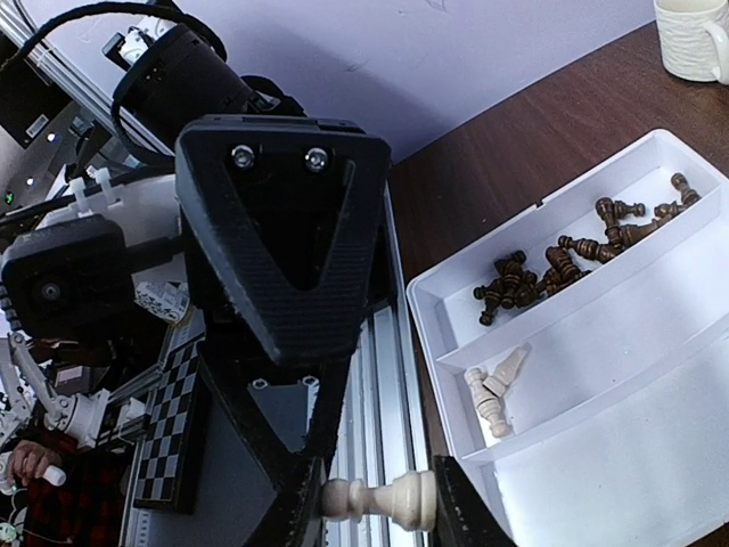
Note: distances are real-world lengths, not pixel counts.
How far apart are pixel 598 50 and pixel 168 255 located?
1.914 feet

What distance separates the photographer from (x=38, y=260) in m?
0.097

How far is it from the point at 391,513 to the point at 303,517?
2.5cm

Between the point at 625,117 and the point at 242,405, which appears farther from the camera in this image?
the point at 625,117

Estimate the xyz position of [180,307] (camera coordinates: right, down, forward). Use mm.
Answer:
(-372, 71, 696)

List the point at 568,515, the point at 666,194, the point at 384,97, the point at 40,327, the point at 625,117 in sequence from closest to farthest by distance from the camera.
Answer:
1. the point at 40,327
2. the point at 568,515
3. the point at 666,194
4. the point at 625,117
5. the point at 384,97

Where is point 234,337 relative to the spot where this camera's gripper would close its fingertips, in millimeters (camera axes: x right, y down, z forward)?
(-57, -27, 57)

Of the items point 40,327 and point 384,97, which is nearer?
point 40,327

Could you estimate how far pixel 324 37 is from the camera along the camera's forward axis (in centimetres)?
47.5

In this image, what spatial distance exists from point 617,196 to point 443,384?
0.222m

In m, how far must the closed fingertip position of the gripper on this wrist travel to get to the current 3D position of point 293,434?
0.307

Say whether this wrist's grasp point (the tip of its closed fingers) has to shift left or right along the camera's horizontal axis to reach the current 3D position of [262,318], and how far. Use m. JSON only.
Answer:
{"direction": "left", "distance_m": 0.022}

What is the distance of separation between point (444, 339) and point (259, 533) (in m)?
0.276

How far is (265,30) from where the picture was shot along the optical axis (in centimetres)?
46.0

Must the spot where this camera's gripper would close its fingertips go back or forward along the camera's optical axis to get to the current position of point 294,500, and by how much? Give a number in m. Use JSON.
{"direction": "back", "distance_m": 0.023}

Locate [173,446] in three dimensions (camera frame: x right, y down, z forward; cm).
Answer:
(-26.4, 23.6, 43.8)

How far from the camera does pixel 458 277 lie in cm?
33.6

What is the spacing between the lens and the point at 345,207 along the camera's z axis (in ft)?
0.314

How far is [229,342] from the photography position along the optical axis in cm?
14.6

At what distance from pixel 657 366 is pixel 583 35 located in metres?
0.523

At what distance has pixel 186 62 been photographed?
0.153 m

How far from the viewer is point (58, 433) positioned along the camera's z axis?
0.627 metres

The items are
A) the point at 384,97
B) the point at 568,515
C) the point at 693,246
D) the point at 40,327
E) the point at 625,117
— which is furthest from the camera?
the point at 384,97

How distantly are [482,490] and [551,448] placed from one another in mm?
54

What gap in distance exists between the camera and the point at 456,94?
21.24 inches

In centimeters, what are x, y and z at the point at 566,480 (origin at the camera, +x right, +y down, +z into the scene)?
(12.5, 13.3, 19.8)

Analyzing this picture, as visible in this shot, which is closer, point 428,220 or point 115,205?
point 115,205
